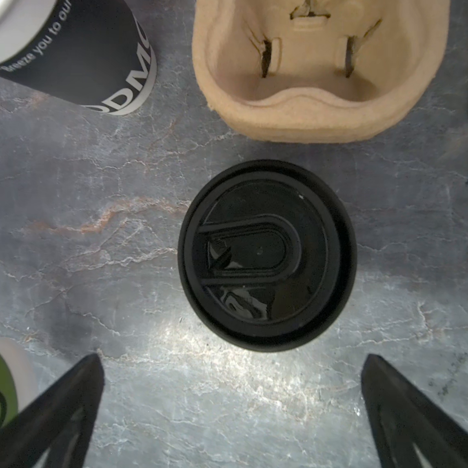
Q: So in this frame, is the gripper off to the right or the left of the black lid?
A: Left.
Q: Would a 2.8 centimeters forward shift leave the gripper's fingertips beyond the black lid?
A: No.
